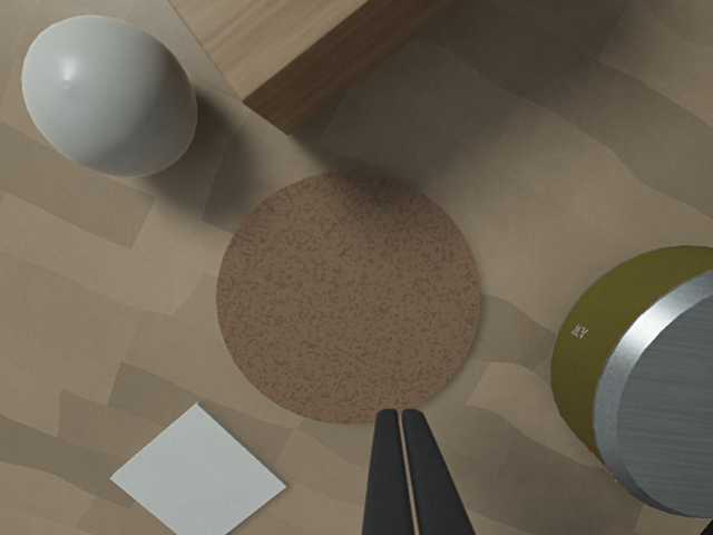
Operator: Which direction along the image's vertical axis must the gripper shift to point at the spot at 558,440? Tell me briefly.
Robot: Go down to aim at the spot at 558,440.
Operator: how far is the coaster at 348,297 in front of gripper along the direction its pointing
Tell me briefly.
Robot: Estimated 5 cm.
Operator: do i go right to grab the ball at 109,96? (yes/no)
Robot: No.
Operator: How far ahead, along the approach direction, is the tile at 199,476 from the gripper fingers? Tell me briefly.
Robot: Approx. 4 cm.
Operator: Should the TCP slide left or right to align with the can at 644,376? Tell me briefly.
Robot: Confirmed: right.
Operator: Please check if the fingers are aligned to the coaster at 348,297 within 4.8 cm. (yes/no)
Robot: Yes.
